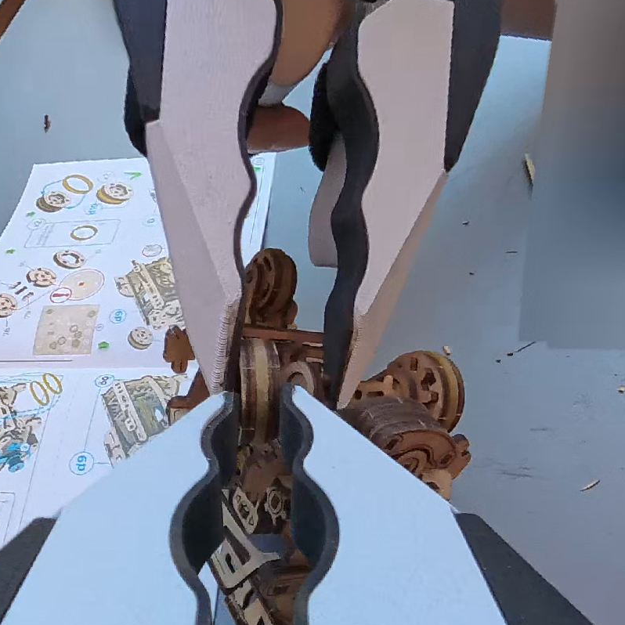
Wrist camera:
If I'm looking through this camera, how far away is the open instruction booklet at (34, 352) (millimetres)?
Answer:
The depth is 277 millimetres.
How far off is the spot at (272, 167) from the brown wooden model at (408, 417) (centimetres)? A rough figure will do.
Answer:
My estimate is 24 centimetres.
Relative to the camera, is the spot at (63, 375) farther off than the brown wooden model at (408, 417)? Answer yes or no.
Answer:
Yes.
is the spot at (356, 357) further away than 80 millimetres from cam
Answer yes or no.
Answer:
Yes.
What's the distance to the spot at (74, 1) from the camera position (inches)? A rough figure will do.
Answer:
I'd say 21 inches.
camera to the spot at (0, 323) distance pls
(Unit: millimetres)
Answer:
Somewhere near 291 millimetres.
